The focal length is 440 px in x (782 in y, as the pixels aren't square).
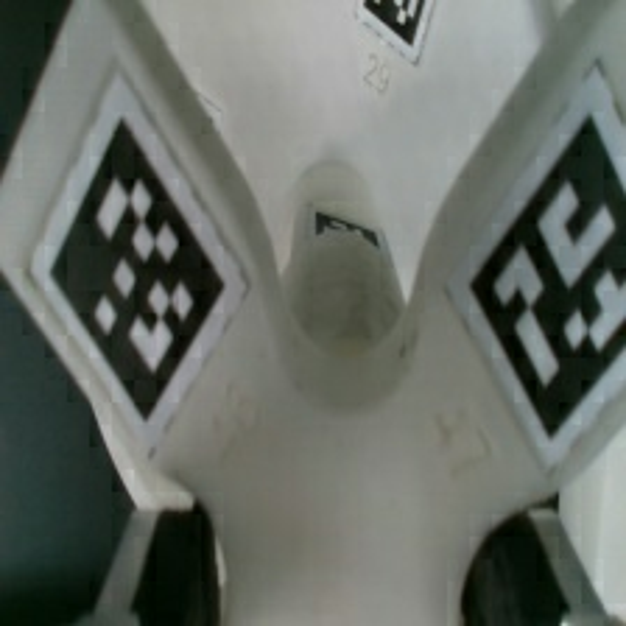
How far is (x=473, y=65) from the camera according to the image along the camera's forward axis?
0.530ft

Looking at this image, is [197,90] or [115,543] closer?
[197,90]

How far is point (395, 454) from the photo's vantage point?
6.7cm

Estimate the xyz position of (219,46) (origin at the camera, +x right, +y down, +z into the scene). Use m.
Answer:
(-0.036, -0.054, 0.161)

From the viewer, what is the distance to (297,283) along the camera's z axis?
0.358 ft

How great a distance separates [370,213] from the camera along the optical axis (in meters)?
0.161

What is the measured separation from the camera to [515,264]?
58 mm

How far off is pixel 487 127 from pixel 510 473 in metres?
0.118

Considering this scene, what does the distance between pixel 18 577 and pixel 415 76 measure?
224 millimetres

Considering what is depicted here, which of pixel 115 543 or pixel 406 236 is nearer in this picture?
pixel 406 236

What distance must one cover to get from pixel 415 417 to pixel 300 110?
11.5 centimetres

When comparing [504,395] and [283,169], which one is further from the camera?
[283,169]

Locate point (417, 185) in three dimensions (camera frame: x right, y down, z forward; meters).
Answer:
(0.039, -0.027, 0.171)

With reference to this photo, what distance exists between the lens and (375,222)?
161 millimetres

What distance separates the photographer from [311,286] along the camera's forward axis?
10.5cm

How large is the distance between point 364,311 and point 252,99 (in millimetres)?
90

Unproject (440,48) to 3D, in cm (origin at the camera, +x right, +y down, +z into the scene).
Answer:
(4.5, -5.3, 16.1)

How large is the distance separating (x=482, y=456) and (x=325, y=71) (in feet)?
0.383

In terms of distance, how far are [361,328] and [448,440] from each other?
0.027m

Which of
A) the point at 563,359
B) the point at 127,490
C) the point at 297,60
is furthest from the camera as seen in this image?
the point at 127,490

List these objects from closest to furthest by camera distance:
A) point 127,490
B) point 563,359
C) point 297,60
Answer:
point 563,359
point 297,60
point 127,490

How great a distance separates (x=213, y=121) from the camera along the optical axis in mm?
167

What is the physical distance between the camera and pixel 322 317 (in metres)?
0.094
